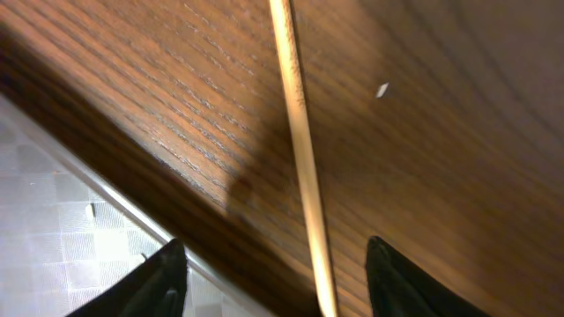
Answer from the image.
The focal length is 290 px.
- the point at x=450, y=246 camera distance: 14.0 centimetres
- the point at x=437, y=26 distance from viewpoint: 12.7 centimetres
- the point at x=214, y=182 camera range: 12.4 centimetres
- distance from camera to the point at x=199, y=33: 11.6 centimetres
